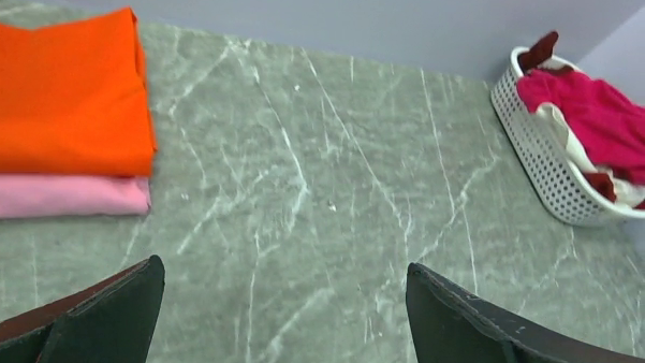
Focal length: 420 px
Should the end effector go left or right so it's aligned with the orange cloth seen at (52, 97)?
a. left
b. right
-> a.
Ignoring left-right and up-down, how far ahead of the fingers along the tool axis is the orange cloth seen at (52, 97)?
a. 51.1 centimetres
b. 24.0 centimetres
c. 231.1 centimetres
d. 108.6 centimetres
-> b.
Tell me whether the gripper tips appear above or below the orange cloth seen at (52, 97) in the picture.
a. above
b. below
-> b.
